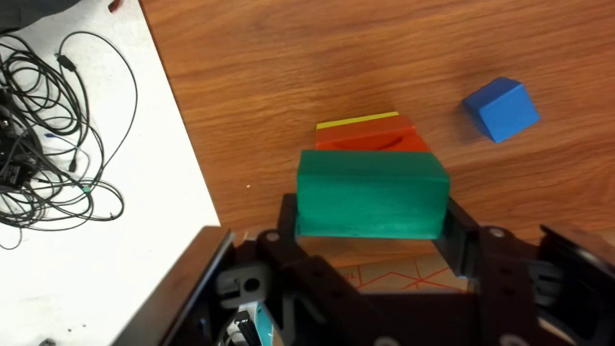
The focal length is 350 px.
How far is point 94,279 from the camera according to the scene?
1.33m

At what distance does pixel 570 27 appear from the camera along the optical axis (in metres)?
0.23

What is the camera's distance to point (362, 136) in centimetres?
21.2

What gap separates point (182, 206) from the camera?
46.56 inches

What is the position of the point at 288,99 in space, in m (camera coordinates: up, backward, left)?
(0.055, -0.264, 0.014)

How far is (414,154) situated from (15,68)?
127.5cm

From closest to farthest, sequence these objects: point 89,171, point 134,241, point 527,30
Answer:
1. point 527,30
2. point 89,171
3. point 134,241

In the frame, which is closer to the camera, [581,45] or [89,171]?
[581,45]

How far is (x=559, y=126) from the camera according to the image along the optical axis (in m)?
0.26

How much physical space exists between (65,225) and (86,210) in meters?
0.11

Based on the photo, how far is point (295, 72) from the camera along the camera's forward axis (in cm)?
25.6

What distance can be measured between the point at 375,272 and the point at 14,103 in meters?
1.23

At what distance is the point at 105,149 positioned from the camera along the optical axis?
111.2cm

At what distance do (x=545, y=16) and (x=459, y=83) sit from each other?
6.6cm

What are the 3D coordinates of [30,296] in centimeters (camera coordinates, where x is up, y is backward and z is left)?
(-48.3, -137.6, 108.0)

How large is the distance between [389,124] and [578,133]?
0.513ft

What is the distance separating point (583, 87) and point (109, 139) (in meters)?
1.17

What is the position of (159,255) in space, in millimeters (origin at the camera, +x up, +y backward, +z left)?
(-298, -1267, 531)

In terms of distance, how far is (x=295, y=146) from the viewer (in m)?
0.28

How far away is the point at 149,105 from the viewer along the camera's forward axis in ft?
3.45

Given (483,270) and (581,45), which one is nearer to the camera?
(483,270)

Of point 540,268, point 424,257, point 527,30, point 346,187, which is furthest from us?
point 424,257

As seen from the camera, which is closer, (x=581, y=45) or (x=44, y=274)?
(x=581, y=45)
